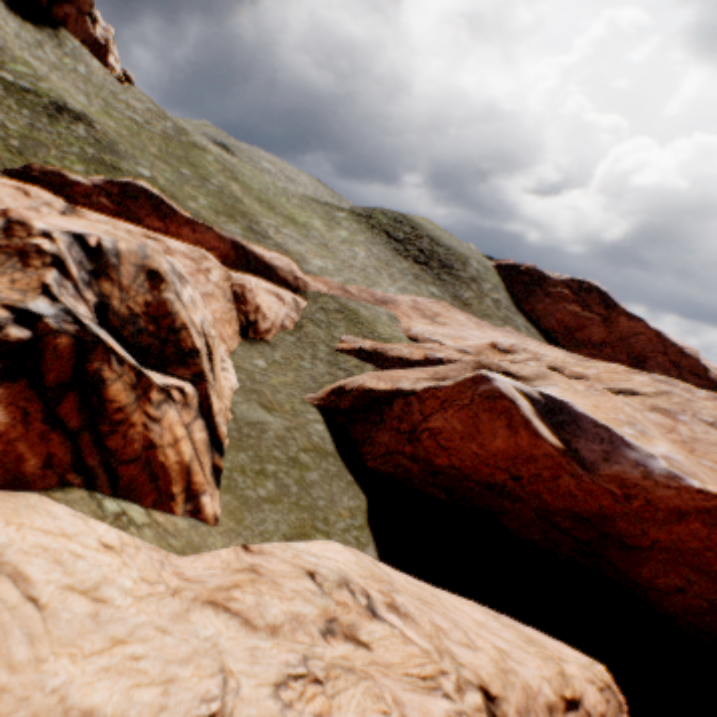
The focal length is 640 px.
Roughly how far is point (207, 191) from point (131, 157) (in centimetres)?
617

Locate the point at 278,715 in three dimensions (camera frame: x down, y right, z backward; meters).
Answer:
(5.61, -1.28, -9.72)

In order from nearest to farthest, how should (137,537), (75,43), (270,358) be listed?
(137,537) → (270,358) → (75,43)

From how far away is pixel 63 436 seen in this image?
1434cm

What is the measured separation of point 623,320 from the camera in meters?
67.9

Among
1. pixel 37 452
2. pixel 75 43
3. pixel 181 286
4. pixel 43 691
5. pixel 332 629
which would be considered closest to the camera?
pixel 43 691

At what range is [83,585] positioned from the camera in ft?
36.2

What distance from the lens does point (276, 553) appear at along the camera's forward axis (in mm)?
14527

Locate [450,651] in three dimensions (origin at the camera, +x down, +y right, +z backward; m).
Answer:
(6.43, 1.94, -14.13)

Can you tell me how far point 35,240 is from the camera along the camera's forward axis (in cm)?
1609

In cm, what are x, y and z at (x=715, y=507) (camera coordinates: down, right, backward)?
(491, 1139, -2248)

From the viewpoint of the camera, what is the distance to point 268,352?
31.1 m

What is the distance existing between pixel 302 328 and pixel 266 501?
52.8 feet

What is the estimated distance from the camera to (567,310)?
69011mm

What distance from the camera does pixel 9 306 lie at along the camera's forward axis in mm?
14329

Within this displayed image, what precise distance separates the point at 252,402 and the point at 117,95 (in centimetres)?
4642

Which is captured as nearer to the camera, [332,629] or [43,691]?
[43,691]

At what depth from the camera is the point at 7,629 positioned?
9.34 meters

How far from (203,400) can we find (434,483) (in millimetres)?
10857

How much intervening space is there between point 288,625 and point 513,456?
1366cm

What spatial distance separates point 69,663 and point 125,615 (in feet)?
5.41

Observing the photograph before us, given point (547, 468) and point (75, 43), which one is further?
point (75, 43)
